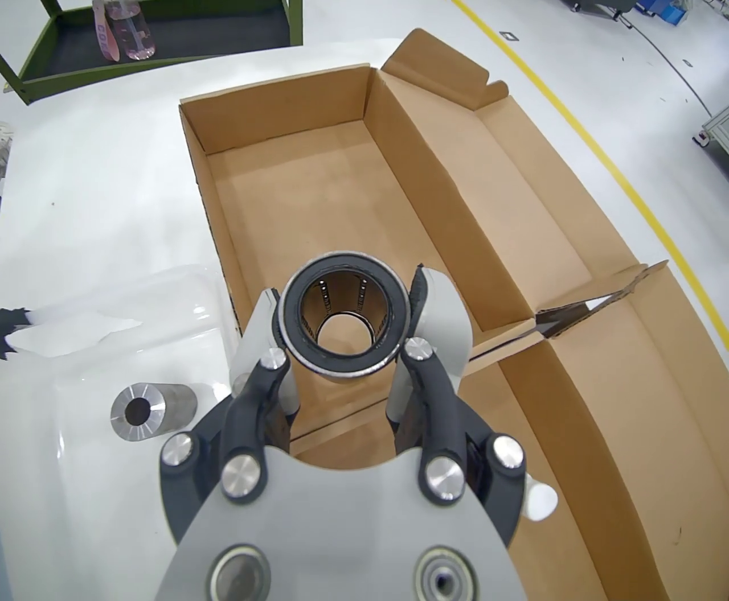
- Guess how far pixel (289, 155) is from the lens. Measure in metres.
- 0.321 m
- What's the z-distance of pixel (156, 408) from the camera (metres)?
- 0.181 m
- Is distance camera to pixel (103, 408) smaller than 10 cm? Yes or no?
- No
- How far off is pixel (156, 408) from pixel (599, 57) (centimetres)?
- 332.3 cm
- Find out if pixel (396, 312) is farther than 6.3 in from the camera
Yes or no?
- No
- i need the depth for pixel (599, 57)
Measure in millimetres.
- 1871 mm
